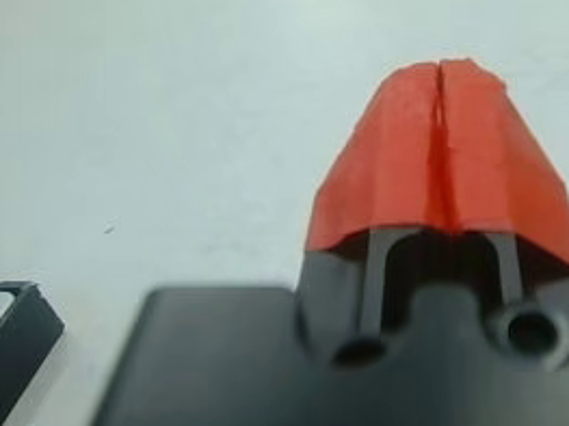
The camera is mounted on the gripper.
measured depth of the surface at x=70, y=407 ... 19.5 cm
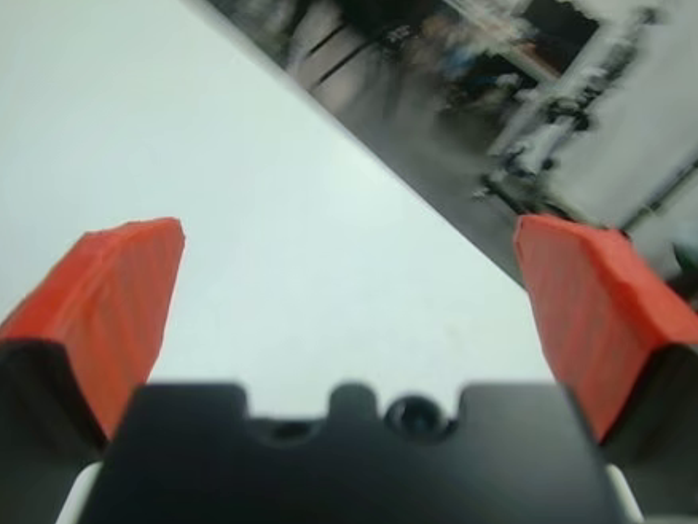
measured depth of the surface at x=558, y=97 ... 257.3 cm
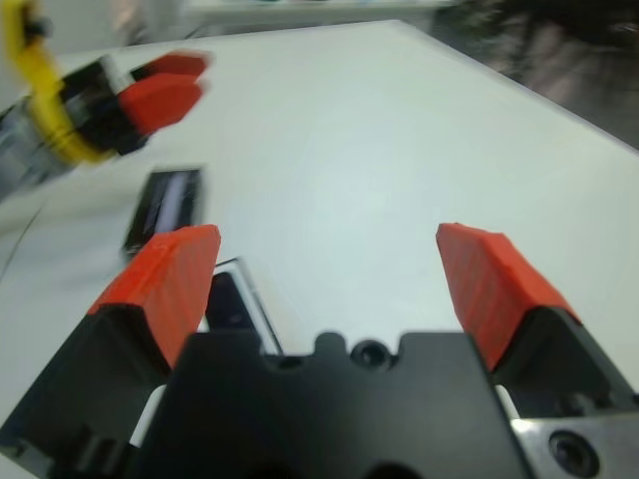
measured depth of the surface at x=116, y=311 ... 6.9 cm
